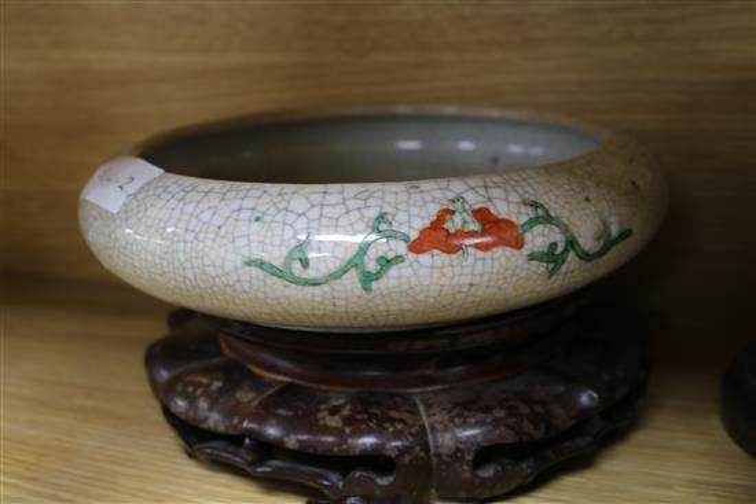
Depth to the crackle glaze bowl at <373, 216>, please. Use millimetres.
Depth: 520 millimetres.
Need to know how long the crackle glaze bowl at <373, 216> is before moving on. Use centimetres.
It comes to about 23.0 centimetres.
